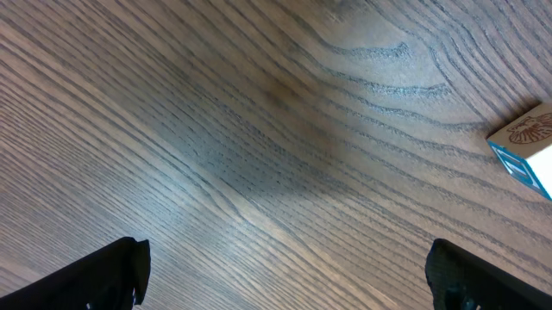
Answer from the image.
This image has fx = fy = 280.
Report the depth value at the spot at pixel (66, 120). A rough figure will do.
The depth is 163 millimeters.
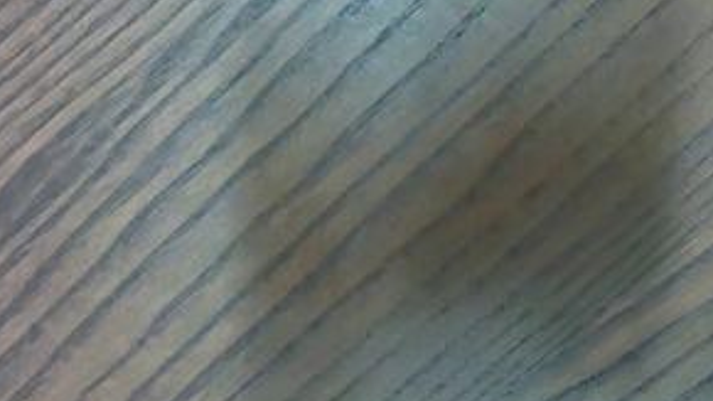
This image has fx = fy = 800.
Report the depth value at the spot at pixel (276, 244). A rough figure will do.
The depth is 207 millimeters.
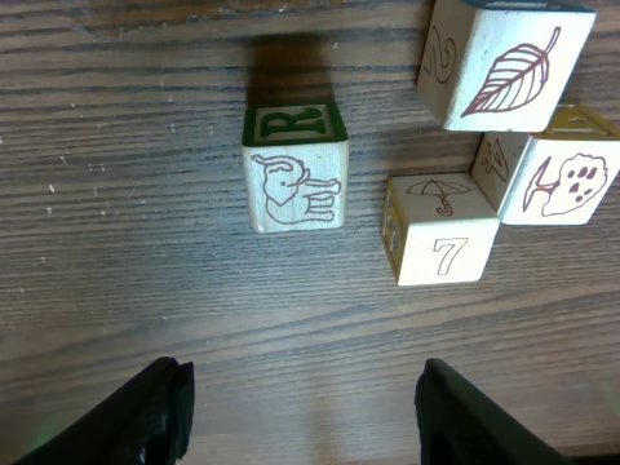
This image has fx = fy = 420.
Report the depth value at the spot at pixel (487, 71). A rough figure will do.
The depth is 106 millimeters.
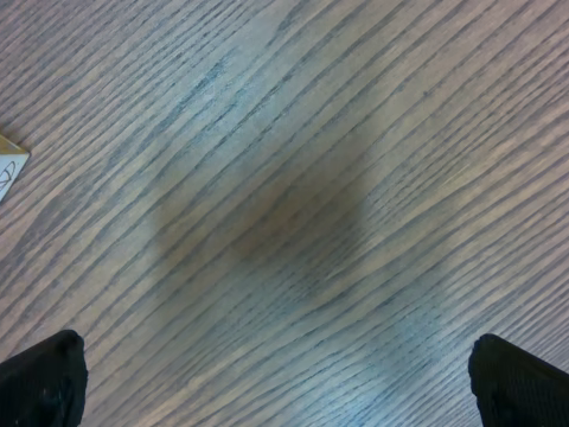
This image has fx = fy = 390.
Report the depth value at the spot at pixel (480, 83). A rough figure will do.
The depth is 193 millimeters.
